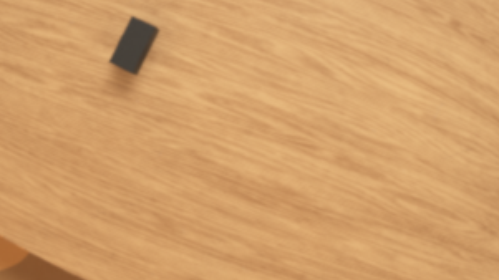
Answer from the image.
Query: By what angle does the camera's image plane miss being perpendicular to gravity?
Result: 4°.
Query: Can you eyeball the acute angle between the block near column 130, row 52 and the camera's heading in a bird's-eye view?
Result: 25°.
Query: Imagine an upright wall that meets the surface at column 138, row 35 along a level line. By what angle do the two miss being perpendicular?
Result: 1°.
